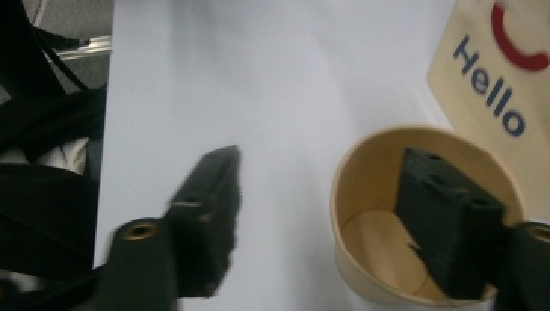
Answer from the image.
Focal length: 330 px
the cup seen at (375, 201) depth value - 19.4 centimeters.
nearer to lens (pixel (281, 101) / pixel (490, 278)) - Pixel (490, 278).
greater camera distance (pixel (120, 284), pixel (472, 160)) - Pixel (472, 160).
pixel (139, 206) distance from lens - 21.6 centimeters.
